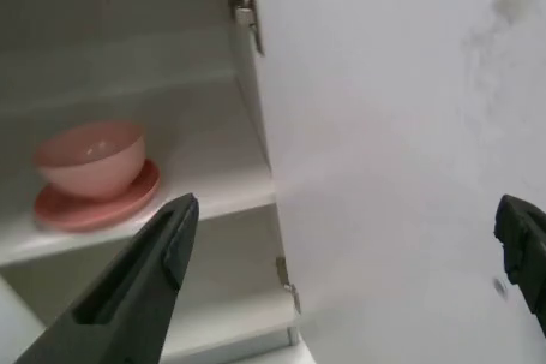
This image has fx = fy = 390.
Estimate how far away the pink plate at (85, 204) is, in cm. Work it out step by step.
Actual size ≈ 16.0 cm
Opposite edges: (35, 217), (157, 186)
Size in the image = √((157 − 35)² + (217 − 186)²) = 126 px
Distance = focal length × actual size ÷ size in the image = 390 × 16.0 ÷ 126 = 49.5 cm
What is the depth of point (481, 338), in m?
0.22
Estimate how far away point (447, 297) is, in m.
0.24
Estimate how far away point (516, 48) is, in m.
0.14
